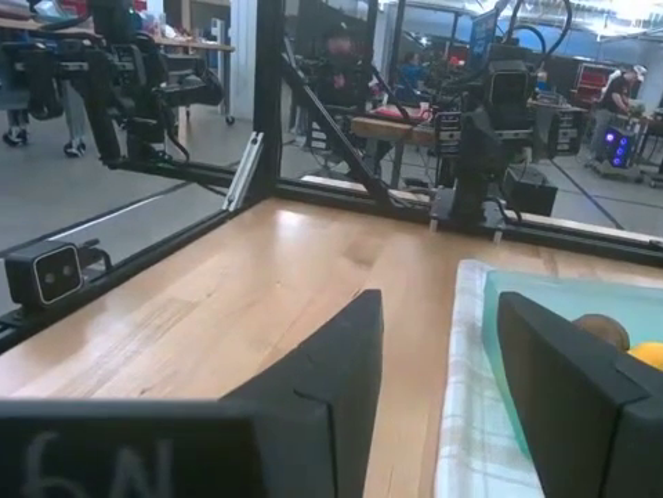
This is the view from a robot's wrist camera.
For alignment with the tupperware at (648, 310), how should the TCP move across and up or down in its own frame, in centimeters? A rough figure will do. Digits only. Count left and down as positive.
-25, 17

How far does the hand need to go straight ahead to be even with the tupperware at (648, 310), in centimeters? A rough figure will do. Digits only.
30

